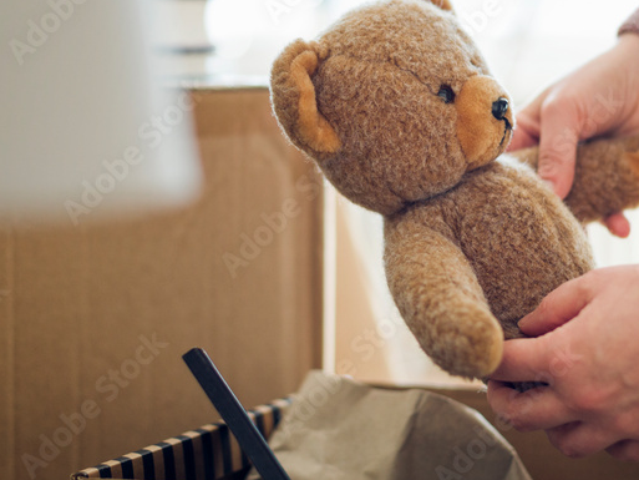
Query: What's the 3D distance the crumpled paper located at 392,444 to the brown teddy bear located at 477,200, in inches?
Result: Approx. 6.7 inches
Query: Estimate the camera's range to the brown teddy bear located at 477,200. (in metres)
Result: Approx. 0.538 metres
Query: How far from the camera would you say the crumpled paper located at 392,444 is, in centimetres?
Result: Approx. 62.8 centimetres
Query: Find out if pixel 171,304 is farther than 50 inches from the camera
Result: No
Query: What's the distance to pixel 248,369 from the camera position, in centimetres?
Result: Approx. 70.5 centimetres
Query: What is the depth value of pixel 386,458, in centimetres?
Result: Approx. 62.2 centimetres
